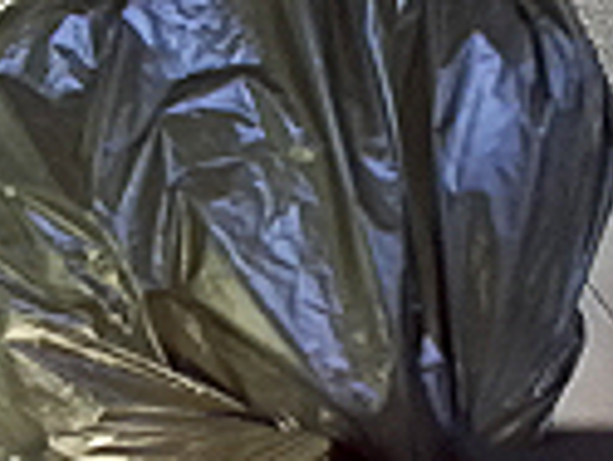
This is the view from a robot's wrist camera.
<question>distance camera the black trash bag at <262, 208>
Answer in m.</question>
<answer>0.132 metres.</answer>
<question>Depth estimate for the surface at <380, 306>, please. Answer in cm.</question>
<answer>12.1 centimetres.</answer>
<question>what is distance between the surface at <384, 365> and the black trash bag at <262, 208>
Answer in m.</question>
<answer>0.056 metres.</answer>
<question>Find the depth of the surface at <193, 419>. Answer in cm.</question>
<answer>13.8 centimetres.</answer>
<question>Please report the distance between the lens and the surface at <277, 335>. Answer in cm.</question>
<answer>12.7 centimetres.</answer>
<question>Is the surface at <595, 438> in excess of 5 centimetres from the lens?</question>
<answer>Yes.</answer>
